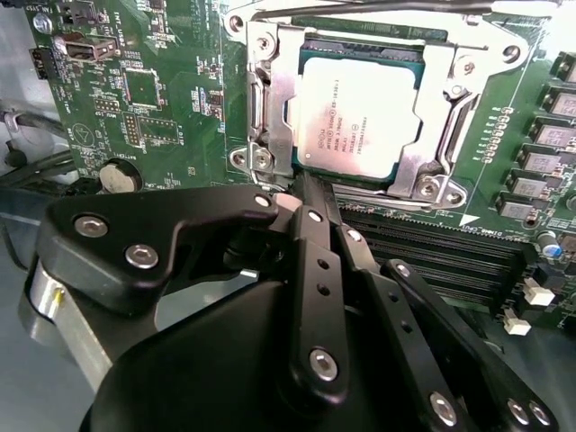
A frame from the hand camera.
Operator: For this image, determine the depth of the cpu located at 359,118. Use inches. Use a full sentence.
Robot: The cpu located at 359,118 lies at roughly 5.2 in from the camera.
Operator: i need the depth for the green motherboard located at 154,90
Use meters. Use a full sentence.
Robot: Measured from the camera, the green motherboard located at 154,90 is 0.157 m away.
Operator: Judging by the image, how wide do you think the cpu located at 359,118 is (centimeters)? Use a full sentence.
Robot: The breadth of the cpu located at 359,118 is about 4.4 cm.
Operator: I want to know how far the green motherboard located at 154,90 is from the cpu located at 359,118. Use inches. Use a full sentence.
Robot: The green motherboard located at 154,90 and the cpu located at 359,118 sit about 3.6 in from each other.
